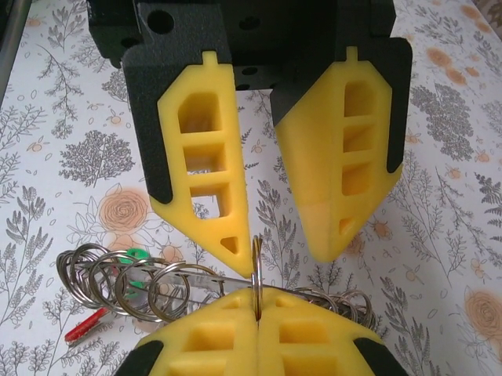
From the viewpoint of this photo, the red tag at (82, 327) is 8.1 in away.
To aim the arm at the red tag at (82, 327), jog it 4.6 in left and 4.0 in down.
